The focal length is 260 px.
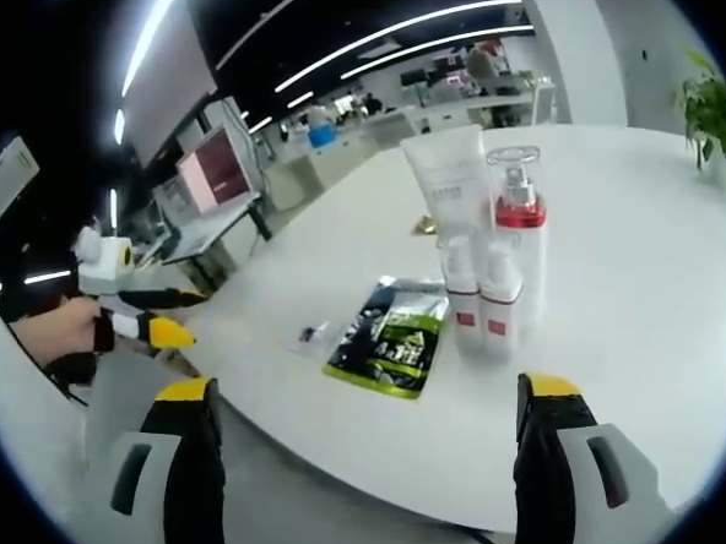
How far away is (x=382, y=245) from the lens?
0.448 m

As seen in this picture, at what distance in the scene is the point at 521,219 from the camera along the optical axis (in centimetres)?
14.9

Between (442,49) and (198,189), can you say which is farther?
(442,49)

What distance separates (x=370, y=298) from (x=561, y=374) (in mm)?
246

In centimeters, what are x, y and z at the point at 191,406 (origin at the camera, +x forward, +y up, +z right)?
(7.0, -4.9, -6.2)

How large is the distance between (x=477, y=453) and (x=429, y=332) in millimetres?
136

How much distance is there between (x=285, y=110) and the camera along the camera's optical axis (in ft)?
13.478

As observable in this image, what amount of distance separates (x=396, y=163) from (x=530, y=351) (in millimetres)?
828

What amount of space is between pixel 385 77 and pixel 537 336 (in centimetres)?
501.0

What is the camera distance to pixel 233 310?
482mm

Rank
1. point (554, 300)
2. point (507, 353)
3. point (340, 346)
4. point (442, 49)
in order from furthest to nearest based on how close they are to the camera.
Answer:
point (442, 49)
point (340, 346)
point (554, 300)
point (507, 353)

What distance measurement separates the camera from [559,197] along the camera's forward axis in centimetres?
34.5

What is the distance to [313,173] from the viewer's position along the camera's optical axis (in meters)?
3.176

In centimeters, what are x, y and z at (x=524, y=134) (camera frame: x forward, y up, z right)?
(69.4, 48.5, 56.8)

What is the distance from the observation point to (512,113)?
2553 mm

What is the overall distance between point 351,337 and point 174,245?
766mm

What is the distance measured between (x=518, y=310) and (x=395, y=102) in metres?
4.882

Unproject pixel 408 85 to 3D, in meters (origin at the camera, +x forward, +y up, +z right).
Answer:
(3.713, 3.328, 0.809)

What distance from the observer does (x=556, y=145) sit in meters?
0.531

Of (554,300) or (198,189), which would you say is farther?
(198,189)

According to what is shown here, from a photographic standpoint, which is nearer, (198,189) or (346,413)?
(346,413)

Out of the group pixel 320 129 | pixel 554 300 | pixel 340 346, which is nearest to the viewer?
pixel 554 300

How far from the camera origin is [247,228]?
2.117m
